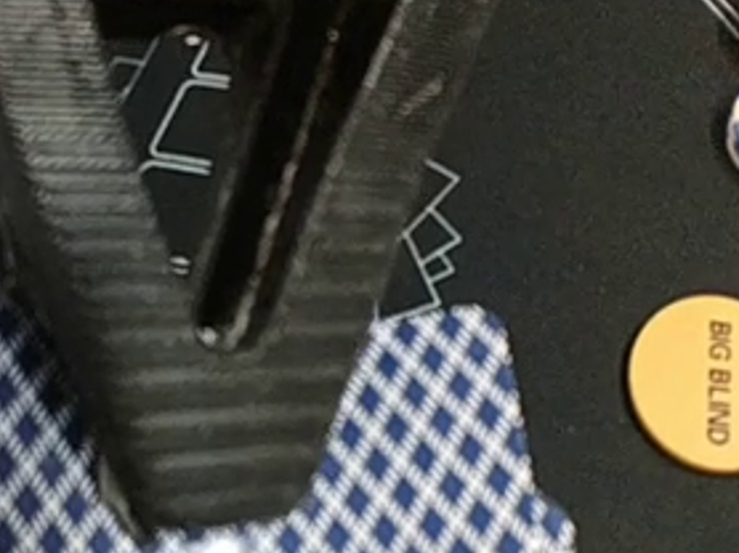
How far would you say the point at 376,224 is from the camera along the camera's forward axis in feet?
0.25

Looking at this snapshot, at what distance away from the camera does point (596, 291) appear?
241mm

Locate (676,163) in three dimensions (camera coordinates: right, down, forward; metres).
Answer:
(0.093, -0.036, 0.260)

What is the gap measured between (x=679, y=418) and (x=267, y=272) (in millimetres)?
172

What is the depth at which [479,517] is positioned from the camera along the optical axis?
0.243ft

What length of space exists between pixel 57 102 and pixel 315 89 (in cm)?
2.7

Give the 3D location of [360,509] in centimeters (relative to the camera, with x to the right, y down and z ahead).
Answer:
(-0.1, 1.9, 7.2)

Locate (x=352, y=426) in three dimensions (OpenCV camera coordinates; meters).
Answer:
(-0.001, 0.013, 0.076)

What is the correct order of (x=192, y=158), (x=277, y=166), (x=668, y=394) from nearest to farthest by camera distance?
(x=277, y=166) → (x=668, y=394) → (x=192, y=158)

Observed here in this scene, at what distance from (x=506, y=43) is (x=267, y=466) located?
0.24 m

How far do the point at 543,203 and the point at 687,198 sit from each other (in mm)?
43

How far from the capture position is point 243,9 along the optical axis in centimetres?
10.6

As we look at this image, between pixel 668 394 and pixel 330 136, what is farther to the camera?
pixel 668 394

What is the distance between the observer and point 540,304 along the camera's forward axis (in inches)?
9.47

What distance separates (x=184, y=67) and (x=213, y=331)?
24.4 centimetres

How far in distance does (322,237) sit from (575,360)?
16.9cm

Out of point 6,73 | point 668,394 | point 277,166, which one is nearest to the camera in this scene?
point 6,73

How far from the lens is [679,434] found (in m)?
0.22

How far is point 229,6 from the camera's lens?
0.343ft

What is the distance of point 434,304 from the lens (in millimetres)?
244

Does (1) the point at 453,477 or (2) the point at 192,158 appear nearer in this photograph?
(1) the point at 453,477

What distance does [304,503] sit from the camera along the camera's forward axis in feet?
0.24
